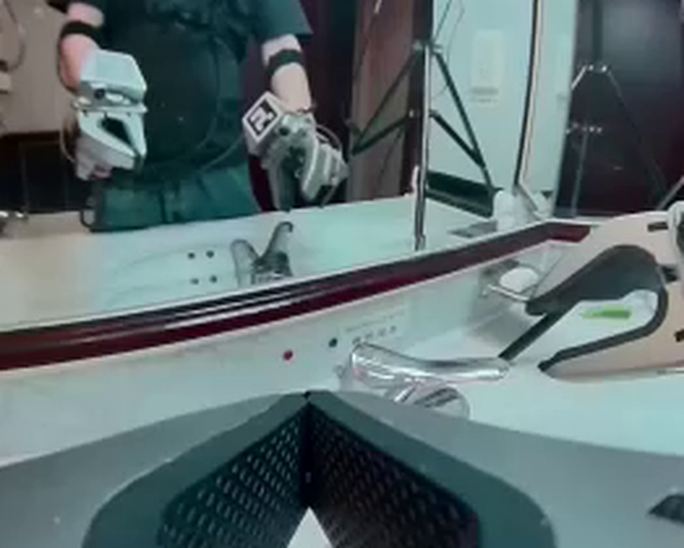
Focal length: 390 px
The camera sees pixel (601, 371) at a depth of 0.234 m.
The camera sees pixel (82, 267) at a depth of 0.628 m.
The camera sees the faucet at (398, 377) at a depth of 0.319 m.
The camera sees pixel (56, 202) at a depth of 1.762 m.
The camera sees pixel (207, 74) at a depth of 0.734 m.
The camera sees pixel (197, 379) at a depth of 0.346 m.
